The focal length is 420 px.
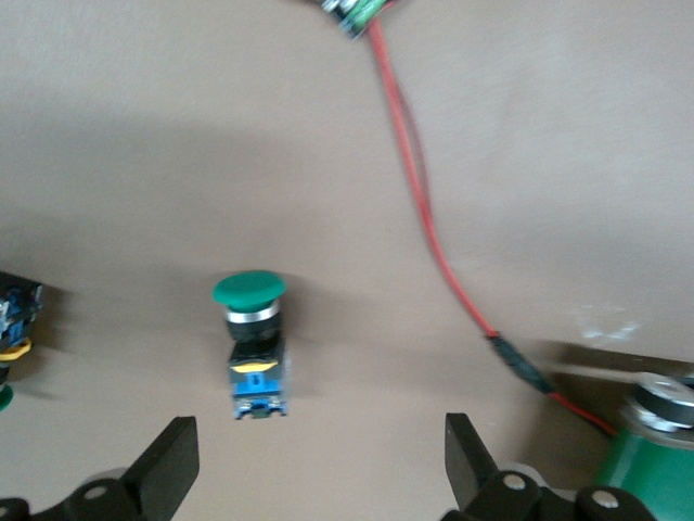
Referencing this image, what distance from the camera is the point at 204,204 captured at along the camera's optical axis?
232mm

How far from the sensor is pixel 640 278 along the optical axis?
26.1 centimetres

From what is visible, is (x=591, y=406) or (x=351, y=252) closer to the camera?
(x=351, y=252)

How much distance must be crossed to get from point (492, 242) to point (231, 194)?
0.15 meters

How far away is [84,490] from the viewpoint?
0.10 m

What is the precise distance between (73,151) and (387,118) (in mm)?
167

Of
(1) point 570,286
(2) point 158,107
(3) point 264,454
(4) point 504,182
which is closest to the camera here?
(2) point 158,107

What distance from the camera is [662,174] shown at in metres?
0.24

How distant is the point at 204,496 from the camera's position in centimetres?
29.4

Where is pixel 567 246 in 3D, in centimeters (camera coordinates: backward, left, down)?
(-25.2, -13.1, -1.1)

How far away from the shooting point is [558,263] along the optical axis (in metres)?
0.26

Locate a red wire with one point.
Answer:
(423, 208)

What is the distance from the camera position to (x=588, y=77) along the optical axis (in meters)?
0.22

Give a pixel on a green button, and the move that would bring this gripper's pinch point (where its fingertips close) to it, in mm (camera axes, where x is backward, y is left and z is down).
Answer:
(251, 343), offset (-65, 44, -20)

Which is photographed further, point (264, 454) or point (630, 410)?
point (264, 454)

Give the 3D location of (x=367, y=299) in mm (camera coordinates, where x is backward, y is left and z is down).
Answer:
(-255, -10, 20)

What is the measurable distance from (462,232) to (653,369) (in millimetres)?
170

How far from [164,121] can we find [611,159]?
0.809ft

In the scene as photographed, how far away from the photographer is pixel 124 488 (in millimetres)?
105
